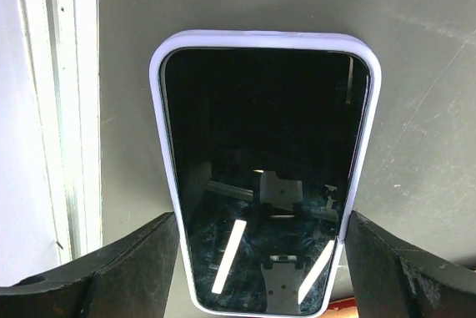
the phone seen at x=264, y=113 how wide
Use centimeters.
Around 7.7 centimeters across.
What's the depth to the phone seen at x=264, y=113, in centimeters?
The phone seen at x=264, y=113 sits about 11.5 centimeters away.
